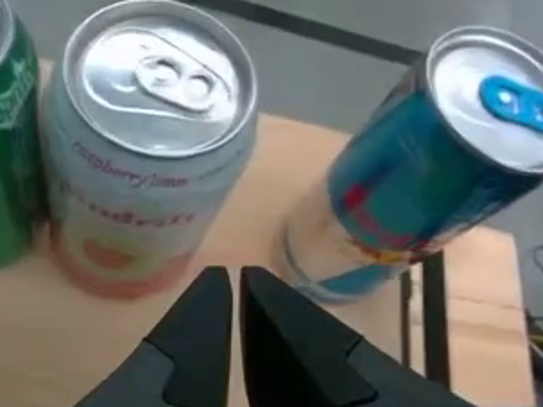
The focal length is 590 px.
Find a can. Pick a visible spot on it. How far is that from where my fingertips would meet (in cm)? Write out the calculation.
Where the fingertips would meet: pixel (247, 295), depth ≈ 10.9 cm
Can: pixel (474, 131), depth ≈ 16.2 cm
Ahead = object depth − fingertip depth = 16.2 − 10.9 = 5.3 cm
Right of the fingertips ≈ 6.8 cm
Down from the fingertips ≈ -3.6 cm
Total distance = √(ahead² + right² + down²) = √(5.3² + 6.8² + (-3.6)²) = 9.3 cm
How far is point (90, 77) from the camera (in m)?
0.159
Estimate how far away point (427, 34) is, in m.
1.817
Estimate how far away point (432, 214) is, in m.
0.184
